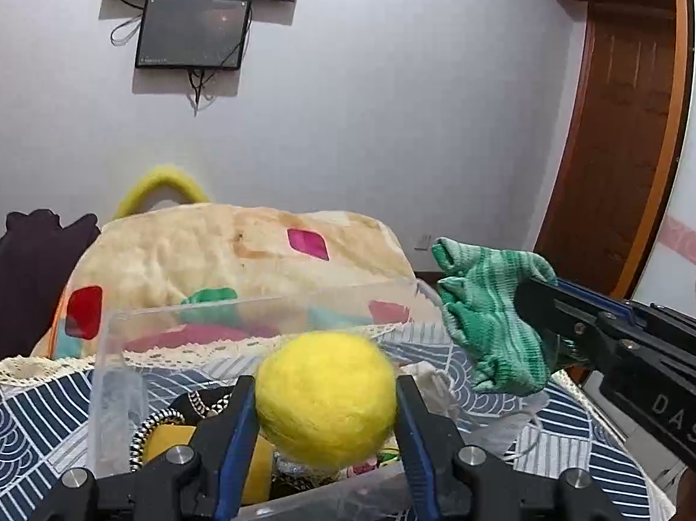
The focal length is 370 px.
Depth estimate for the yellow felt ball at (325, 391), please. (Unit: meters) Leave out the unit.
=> 0.104
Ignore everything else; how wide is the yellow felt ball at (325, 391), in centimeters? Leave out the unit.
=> 4.3
